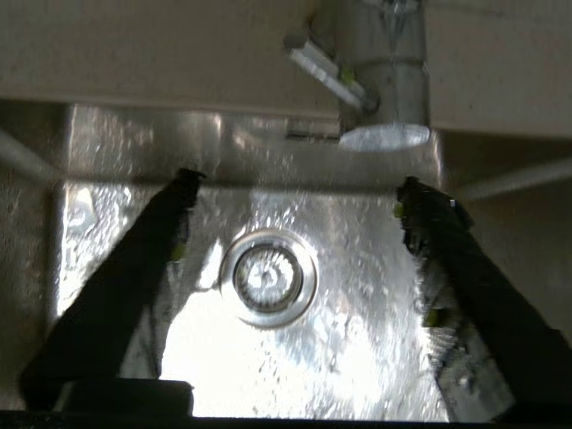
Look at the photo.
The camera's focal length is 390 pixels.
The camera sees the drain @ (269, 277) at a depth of 455 millimetres.
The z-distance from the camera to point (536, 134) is 312 millimetres.
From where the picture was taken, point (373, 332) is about 480 millimetres away.
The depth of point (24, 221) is 351 millimetres.
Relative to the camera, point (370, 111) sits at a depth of 195 millimetres.
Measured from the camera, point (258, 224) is 455 millimetres away.
